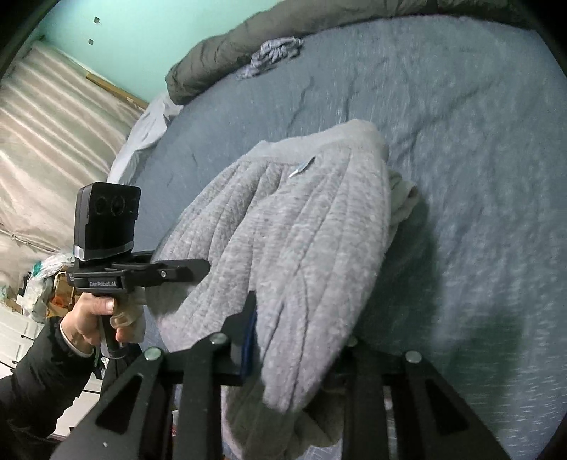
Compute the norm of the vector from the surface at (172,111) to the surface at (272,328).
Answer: ~1.369 metres
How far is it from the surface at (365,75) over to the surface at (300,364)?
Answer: That's roughly 0.454 metres.
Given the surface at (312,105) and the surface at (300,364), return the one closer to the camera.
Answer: The surface at (300,364) is closer to the camera.
